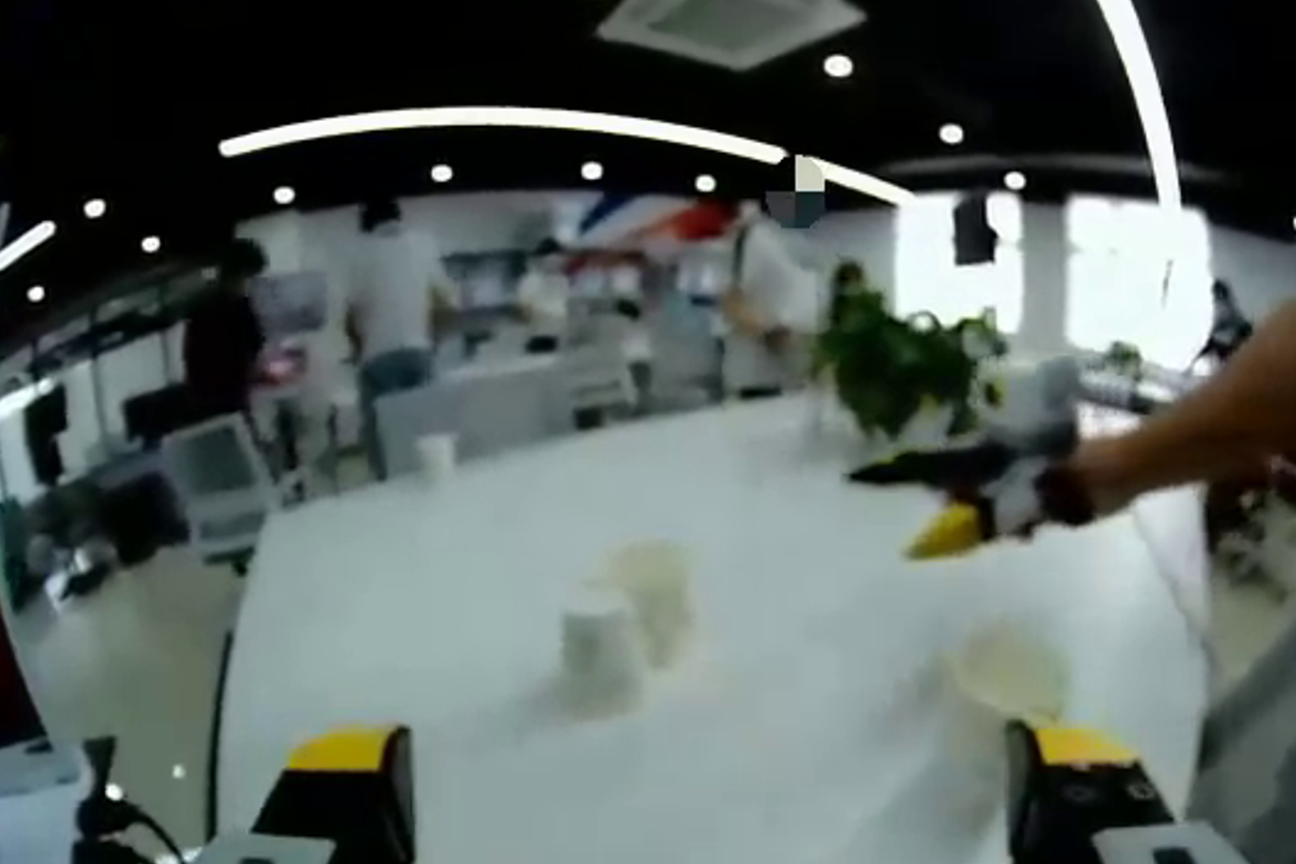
If a point cloud filter discards everything beyond a cutoff distance, which of the plant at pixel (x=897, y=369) or the cup could survive while the other is cut?
Answer:
the cup
Consider two claims. First: the cup is farther from the lens than the plant. Second: the plant is farther from the lens than the cup. Which one is wrong, the first claim or the second claim?
Answer:
the first claim
Between the plant and the cup, which has the larger pixel column number, counting from the image's left edge: the plant or the cup?
Answer:
the plant
Leave the rightmost of the two items and take the other. Which one gets taken, the cup or the plant?
Answer:
the cup
